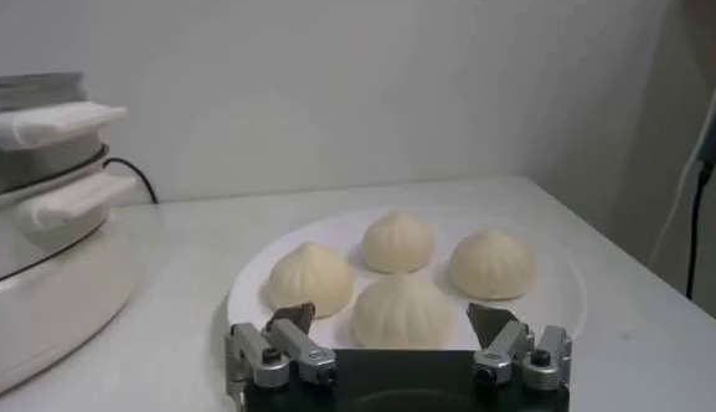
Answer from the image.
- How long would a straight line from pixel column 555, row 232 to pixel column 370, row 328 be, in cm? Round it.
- That's roughly 31 cm.
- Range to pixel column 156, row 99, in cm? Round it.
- I'd say 65 cm.
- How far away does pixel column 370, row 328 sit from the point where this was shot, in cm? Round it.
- It's roughly 30 cm from the lens.
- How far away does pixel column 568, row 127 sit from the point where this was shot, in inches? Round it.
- Around 27 in.
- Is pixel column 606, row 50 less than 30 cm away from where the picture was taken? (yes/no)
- No.
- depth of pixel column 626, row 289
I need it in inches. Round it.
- 15 in.
